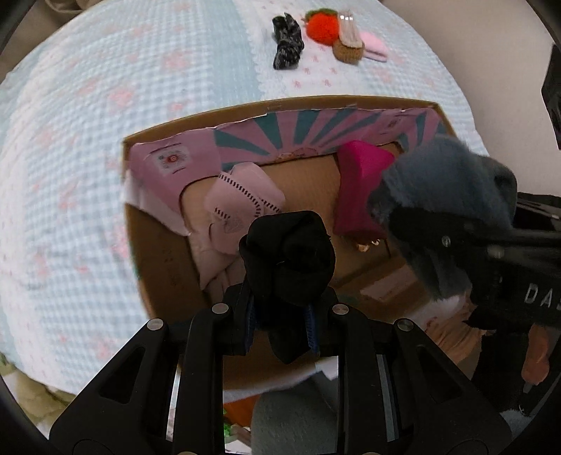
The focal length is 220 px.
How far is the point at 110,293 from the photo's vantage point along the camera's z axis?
175 mm

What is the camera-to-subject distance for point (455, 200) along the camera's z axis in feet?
0.267

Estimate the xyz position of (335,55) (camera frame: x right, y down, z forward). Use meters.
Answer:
(0.101, -0.298, 0.294)

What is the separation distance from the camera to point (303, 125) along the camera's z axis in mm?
178

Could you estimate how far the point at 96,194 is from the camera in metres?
0.188

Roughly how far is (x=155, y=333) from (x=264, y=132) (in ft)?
0.544

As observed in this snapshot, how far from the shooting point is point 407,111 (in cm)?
18.3

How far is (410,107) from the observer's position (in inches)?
7.03

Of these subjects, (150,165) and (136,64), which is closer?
(150,165)

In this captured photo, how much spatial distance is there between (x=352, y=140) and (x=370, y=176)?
49mm

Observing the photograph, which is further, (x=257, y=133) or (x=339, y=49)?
(x=339, y=49)

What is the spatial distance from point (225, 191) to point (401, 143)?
0.768 feet

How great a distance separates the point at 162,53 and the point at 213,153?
0.262 metres

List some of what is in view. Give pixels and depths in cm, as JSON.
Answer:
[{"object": "small black sock roll", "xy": [288, 252], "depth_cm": 9.4}, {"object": "pale pink pouch", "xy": [242, 207], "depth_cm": 20.7}]

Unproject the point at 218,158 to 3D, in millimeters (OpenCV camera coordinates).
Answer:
(-56, -57, 187)

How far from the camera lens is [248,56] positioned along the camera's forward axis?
26.3 centimetres

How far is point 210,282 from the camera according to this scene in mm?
203

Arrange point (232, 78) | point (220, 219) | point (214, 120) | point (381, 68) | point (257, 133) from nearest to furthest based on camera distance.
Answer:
point (214, 120) → point (257, 133) → point (220, 219) → point (232, 78) → point (381, 68)
